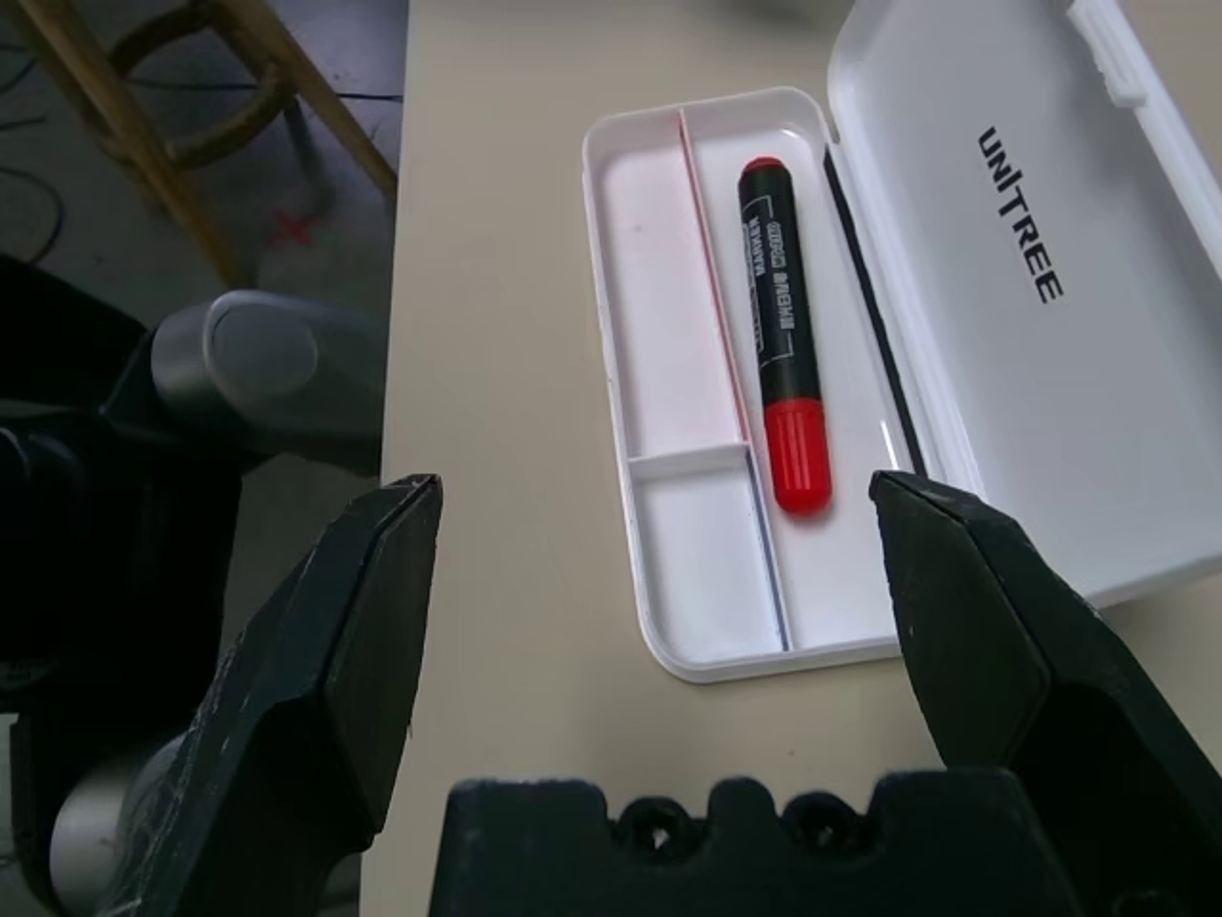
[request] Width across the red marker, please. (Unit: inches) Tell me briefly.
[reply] Probably around 0.6 inches.
